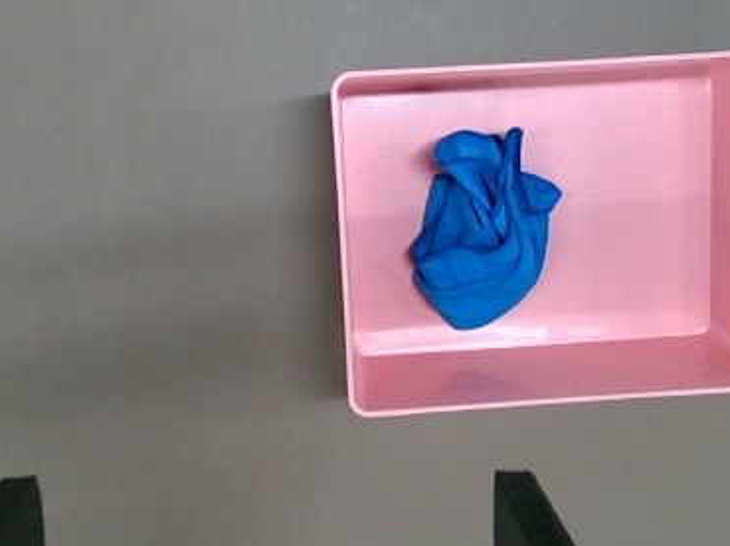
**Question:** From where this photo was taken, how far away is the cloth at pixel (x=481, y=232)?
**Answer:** 58.6 centimetres

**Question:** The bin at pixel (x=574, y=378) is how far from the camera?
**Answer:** 59.7 centimetres

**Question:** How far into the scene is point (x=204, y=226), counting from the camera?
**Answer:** 61.3 centimetres

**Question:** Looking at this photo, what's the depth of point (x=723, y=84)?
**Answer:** 60.7 centimetres

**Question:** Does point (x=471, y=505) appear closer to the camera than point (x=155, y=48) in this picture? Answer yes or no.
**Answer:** no

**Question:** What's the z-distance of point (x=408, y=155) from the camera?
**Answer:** 61.2 centimetres

